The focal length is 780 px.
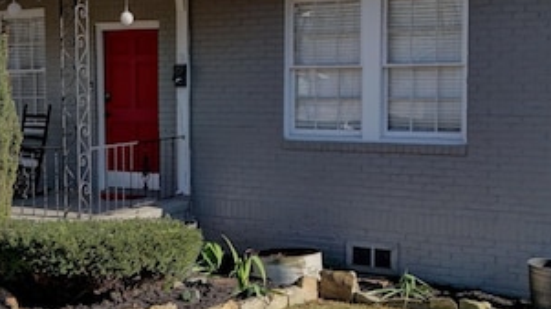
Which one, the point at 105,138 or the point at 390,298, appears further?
the point at 105,138

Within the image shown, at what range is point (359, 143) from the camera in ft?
26.9

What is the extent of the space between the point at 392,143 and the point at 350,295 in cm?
164

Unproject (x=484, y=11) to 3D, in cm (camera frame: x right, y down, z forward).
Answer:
(193, -134, 770)

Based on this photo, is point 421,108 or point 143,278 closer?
point 143,278

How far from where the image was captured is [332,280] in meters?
7.46

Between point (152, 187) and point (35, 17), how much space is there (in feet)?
8.95

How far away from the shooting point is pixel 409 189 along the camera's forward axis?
8071mm

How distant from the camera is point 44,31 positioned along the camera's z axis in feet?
31.9

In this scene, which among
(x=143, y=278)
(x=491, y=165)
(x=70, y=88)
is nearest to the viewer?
(x=143, y=278)

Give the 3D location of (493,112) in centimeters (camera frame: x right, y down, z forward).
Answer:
(202, -40, 775)

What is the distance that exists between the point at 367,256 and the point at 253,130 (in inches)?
70.0

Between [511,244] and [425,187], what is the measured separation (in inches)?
36.4

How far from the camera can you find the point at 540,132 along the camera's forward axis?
24.9ft

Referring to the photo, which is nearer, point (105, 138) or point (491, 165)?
point (491, 165)

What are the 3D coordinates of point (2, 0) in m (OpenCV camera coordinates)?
(-3.53, -2.00, 9.75)

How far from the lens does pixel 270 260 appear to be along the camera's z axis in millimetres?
7679

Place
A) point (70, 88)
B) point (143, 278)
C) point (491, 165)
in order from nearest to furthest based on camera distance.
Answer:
1. point (143, 278)
2. point (491, 165)
3. point (70, 88)

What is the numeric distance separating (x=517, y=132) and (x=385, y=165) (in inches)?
49.4

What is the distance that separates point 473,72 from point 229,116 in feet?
8.38

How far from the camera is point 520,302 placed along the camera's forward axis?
7576mm

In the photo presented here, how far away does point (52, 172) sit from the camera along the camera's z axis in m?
9.80

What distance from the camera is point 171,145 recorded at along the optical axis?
9.01 m
